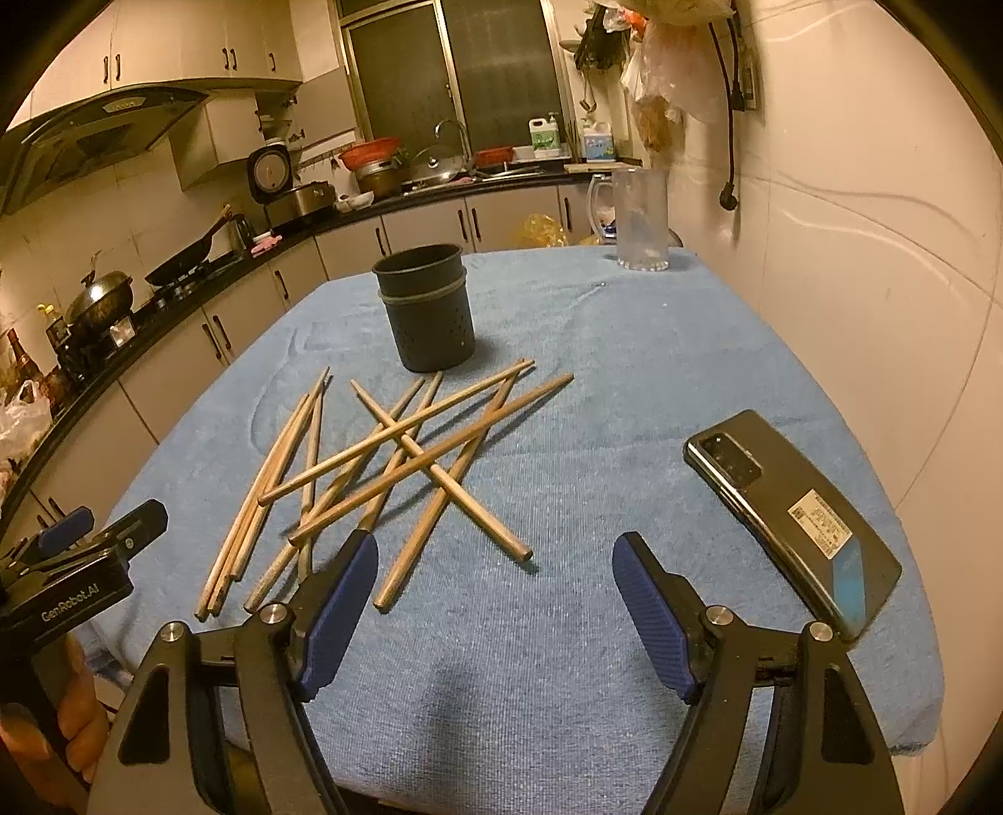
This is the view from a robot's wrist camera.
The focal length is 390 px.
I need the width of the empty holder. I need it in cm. Something like 7.1 cm.
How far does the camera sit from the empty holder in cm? Close to 30.4 cm.
